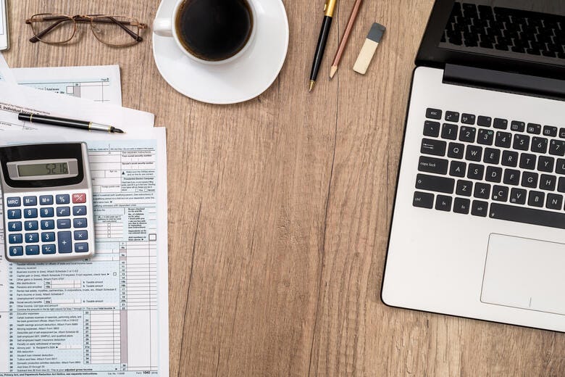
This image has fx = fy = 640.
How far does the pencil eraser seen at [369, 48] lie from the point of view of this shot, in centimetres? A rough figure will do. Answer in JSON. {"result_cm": 70}
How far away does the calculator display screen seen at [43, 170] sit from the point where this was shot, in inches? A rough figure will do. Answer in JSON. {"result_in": 28}
